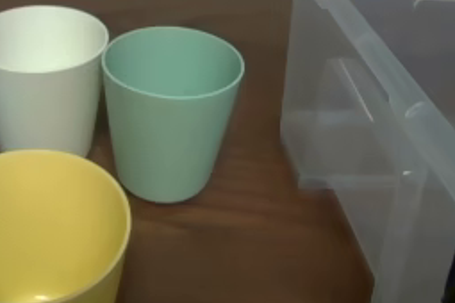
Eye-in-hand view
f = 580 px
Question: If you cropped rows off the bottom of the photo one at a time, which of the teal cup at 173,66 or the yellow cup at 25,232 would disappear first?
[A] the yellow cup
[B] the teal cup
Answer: [A]

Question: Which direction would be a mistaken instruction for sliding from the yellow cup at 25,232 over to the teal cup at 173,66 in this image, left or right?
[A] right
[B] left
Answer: [B]

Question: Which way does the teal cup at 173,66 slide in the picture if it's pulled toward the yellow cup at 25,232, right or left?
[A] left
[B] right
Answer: [A]

